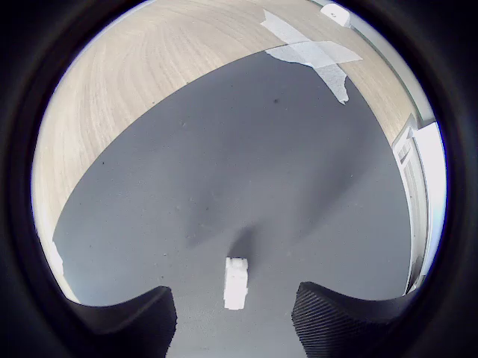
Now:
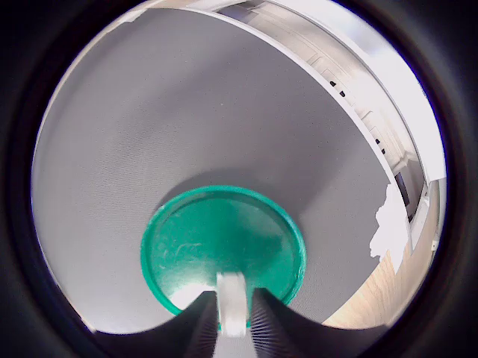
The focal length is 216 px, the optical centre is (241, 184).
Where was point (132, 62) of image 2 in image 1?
[368, 253]
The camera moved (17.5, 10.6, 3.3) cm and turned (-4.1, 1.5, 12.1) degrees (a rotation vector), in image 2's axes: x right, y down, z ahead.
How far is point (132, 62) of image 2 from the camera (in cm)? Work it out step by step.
Same point in image 1: (368, 253)
Lens distortion: too large to triangulate
Estimated depth ≈ 9.2 cm
